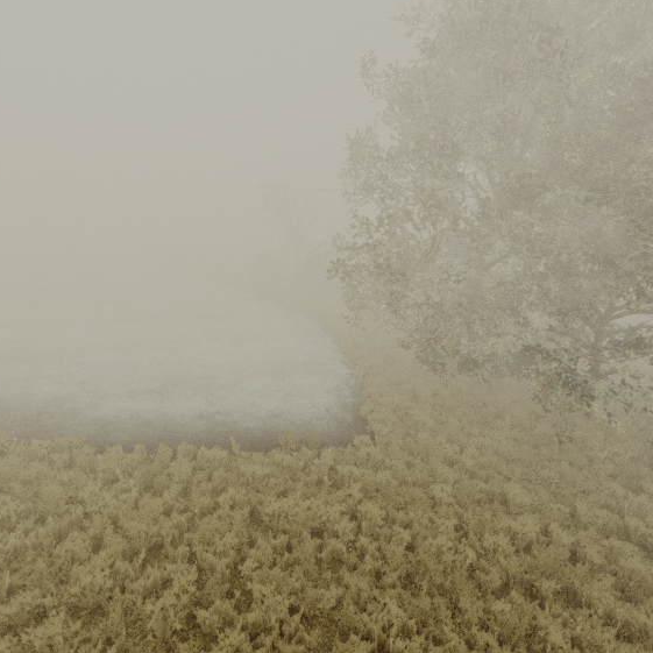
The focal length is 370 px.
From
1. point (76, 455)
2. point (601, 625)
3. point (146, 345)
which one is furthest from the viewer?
point (146, 345)

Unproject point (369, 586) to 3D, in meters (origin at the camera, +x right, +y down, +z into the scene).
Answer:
(0.71, 4.35, 6.35)

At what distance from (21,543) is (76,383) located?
7970 mm

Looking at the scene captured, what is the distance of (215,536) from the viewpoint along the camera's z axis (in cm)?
673

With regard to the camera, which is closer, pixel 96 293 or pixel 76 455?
pixel 76 455

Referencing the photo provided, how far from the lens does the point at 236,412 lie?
12.4m

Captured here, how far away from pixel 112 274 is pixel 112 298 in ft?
39.4

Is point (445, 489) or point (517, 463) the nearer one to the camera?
point (445, 489)

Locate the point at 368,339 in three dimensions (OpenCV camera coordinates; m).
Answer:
(2.41, 0.75, 21.76)

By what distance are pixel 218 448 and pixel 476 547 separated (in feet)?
20.2

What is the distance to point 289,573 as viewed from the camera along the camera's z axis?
20.3 ft

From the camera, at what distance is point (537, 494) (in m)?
9.35

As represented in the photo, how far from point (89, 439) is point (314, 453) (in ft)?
19.9

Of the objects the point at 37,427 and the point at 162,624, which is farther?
the point at 37,427

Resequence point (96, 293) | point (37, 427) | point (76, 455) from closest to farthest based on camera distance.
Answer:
point (76, 455) → point (37, 427) → point (96, 293)

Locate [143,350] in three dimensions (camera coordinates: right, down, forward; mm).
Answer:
(-8798, 1177, 17706)

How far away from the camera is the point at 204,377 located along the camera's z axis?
15199 millimetres

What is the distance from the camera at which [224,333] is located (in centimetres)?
2257

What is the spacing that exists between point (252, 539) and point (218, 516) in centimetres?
90

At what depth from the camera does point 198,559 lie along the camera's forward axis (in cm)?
659

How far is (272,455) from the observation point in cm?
966

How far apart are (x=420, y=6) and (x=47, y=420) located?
61.8 ft
